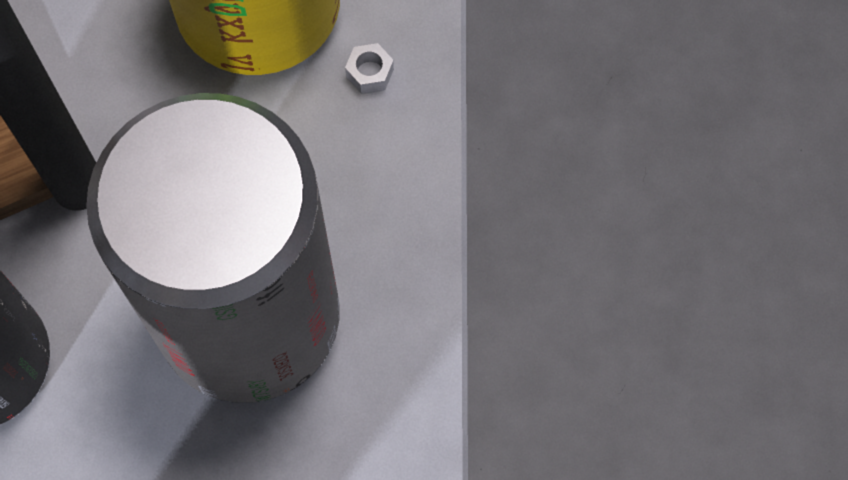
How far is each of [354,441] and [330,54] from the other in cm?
15.2

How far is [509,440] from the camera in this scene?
145.1cm

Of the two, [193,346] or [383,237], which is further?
[383,237]

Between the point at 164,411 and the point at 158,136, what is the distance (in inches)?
5.26

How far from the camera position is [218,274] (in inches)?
15.96

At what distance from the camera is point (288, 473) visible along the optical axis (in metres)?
0.509

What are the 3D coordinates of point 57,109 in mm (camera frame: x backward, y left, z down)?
(-476, 119, -43)

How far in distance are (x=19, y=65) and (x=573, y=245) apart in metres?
1.119

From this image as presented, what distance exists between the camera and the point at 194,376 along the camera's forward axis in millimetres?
490

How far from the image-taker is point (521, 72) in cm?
158.8

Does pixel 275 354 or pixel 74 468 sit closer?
pixel 275 354

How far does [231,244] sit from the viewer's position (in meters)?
0.408

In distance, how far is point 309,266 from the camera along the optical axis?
1.410 ft

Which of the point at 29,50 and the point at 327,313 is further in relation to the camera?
the point at 327,313

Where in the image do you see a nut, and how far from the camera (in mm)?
[369, 56], 559 mm

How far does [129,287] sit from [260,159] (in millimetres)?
52

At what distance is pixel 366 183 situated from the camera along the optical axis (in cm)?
54.6

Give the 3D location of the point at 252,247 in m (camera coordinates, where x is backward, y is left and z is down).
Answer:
(-0.408, 0.048, 0.002)
